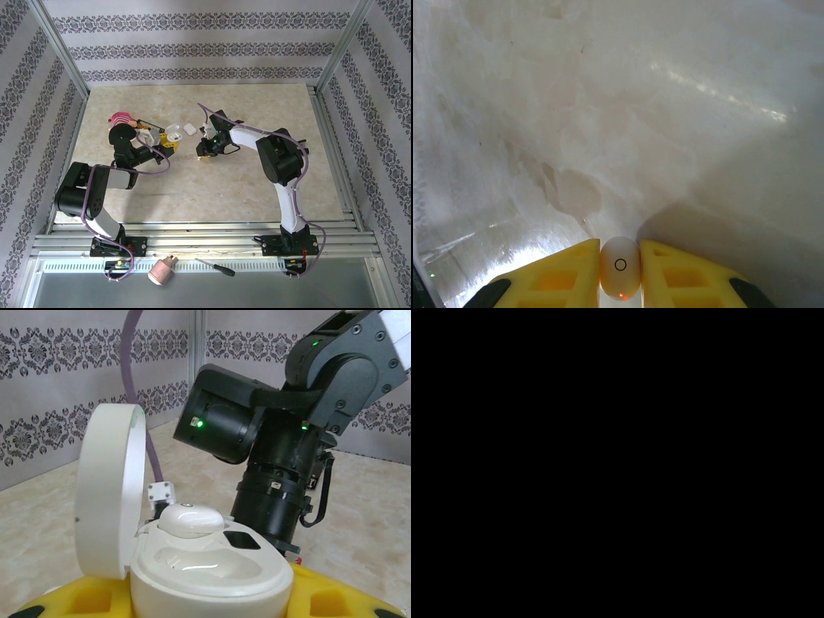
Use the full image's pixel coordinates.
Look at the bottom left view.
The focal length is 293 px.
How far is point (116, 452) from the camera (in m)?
0.065
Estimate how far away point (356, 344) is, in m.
0.197
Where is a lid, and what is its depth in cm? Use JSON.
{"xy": [110, 502], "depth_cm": 6.4}
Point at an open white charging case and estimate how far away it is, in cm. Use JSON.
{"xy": [210, 586], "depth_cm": 6.2}
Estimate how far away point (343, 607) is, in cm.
7.0
